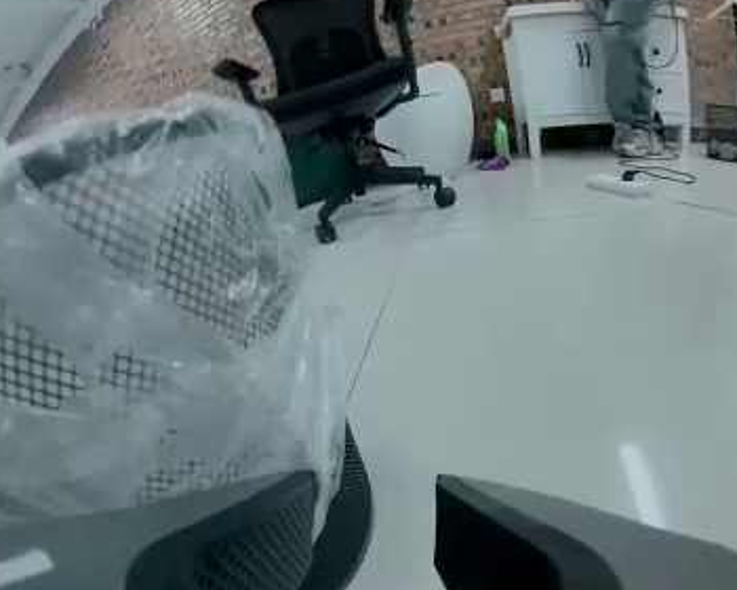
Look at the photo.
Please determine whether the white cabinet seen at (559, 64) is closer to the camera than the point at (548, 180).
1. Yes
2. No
2. No
